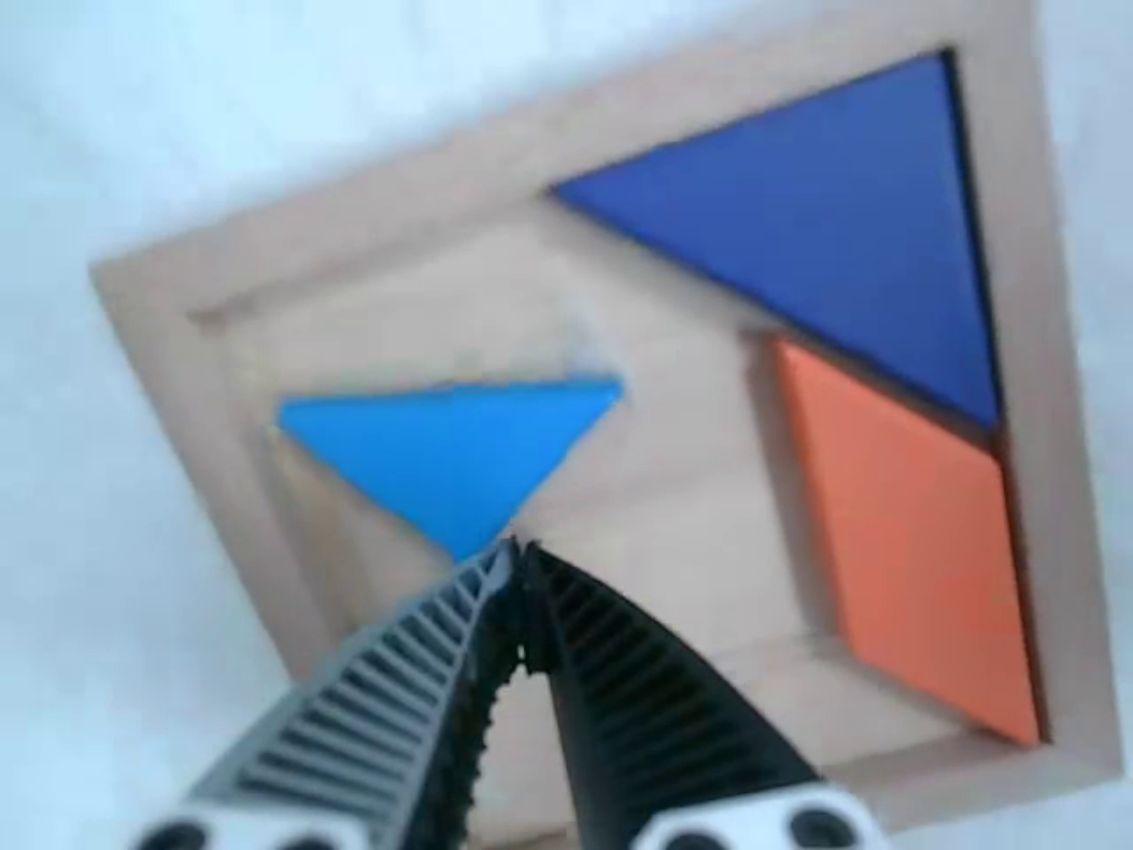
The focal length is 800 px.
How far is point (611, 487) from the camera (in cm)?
11.7
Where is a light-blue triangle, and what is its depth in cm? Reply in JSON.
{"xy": [454, 452], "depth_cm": 10.8}
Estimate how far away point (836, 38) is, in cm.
9.2
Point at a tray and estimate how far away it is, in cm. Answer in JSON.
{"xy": [160, 355], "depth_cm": 10.6}
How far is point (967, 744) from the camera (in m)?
0.12
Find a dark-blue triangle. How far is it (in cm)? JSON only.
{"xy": [815, 231], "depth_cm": 9.9}
